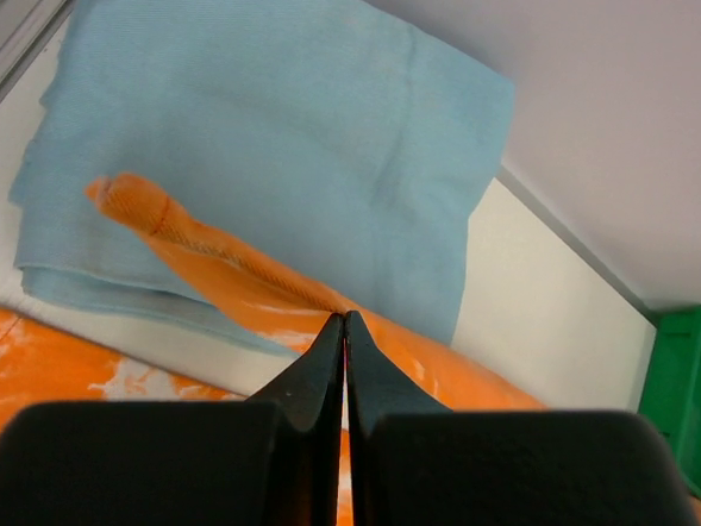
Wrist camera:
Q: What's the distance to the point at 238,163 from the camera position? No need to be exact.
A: It's about 306 mm away.
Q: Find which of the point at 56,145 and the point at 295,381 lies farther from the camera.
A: It's the point at 56,145.
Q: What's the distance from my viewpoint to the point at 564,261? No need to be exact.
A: Depth: 566 mm.
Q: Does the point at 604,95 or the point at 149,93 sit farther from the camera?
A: The point at 604,95 sits farther back.
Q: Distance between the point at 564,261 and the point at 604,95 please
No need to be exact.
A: I get 225 mm.
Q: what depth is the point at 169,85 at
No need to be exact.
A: Somewhere near 282 mm.
